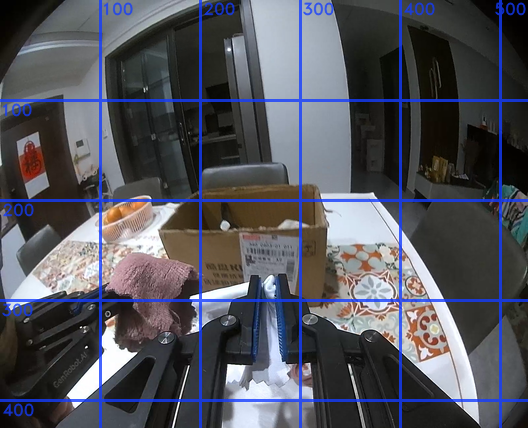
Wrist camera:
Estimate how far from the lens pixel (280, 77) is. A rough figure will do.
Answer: around 43 in
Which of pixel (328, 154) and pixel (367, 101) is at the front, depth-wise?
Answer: pixel (328, 154)
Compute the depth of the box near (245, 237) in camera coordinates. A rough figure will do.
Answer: around 9 in
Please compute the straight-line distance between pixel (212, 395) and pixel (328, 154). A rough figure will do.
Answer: around 58 in
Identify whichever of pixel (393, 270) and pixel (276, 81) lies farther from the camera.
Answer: pixel (276, 81)
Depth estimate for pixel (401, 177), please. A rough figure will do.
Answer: around 95 in
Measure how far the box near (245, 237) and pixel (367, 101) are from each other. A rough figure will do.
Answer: around 153 in
